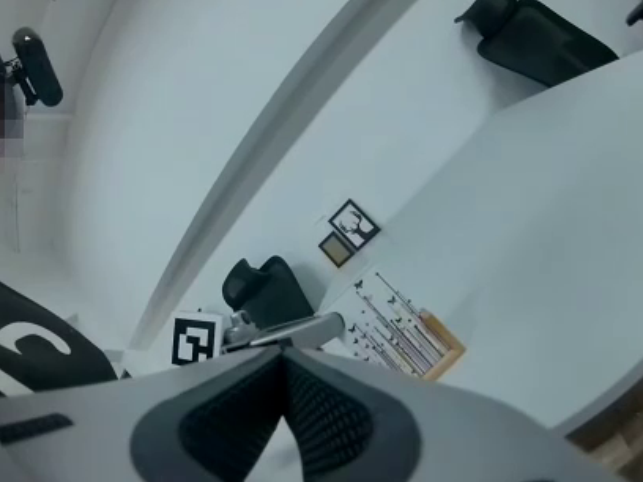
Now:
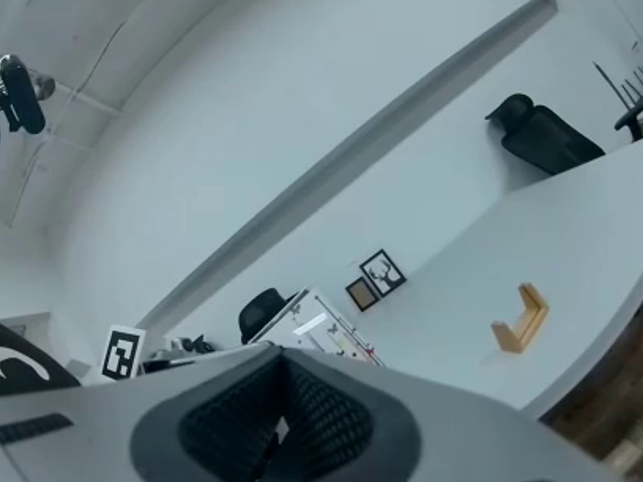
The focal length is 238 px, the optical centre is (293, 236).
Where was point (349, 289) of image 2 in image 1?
[322, 246]
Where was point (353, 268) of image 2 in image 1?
[323, 224]
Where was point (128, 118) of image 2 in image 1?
[83, 119]
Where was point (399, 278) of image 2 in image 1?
[372, 228]
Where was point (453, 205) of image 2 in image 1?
[427, 135]
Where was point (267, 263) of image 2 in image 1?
[240, 231]
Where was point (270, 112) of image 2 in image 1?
[201, 74]
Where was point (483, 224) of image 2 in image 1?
[462, 156]
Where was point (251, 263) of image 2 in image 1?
[226, 233]
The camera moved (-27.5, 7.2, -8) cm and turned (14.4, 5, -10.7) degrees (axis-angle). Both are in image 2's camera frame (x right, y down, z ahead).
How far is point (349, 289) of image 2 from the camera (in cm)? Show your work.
In image 1: (322, 246)
Lens distortion: small
Corrected for the turn = (322, 246) rotated by (-14.4, -5, 10.7) degrees = (294, 311)
Parallax in x = 294 − 349 = -55 px
Pixels from centre = 294 − 293 = 1 px
Depth = (focal length × move right − pixels from centre × move ahead) / parallax = (238 × (-27.5) − 1 × (-8)) / (-55) = (-6545 − (-8)) / (-55) = -6537 / (-55) = 118.9 cm
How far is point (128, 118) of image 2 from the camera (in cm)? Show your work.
In image 1: (83, 119)
Lens distortion: too large to triangulate
Depth by eye ≈ 148.3 cm
